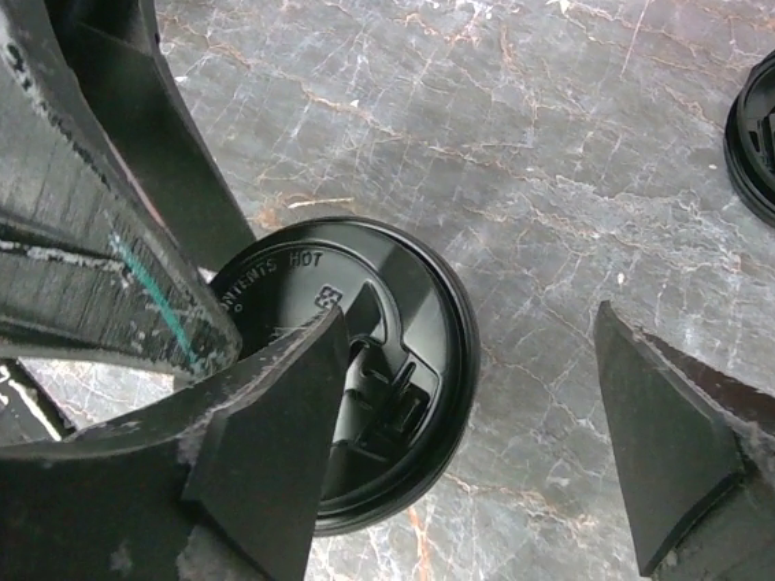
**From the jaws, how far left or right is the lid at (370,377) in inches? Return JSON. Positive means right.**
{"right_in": -1.1}

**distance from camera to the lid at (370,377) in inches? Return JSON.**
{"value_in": 6.4}

